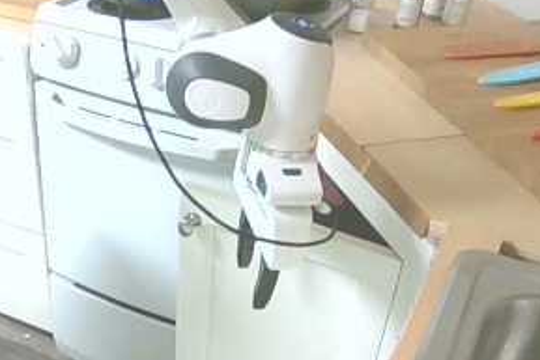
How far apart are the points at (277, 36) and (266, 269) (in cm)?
27.6
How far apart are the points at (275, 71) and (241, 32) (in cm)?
5.5
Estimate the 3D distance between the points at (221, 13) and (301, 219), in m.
0.256
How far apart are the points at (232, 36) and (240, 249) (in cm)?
30.4
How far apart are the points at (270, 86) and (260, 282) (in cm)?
24.8
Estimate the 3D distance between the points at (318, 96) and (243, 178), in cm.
18.2
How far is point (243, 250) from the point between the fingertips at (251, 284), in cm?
4.7
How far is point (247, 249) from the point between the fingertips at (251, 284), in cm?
4.9
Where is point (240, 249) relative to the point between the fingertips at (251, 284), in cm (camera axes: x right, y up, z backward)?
-1.4, 4.7, -1.0
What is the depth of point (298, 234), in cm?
81.1
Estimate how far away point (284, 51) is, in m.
0.749
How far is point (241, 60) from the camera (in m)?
0.760
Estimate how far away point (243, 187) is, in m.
0.932
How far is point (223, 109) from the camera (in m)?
0.773
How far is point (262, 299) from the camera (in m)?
0.929
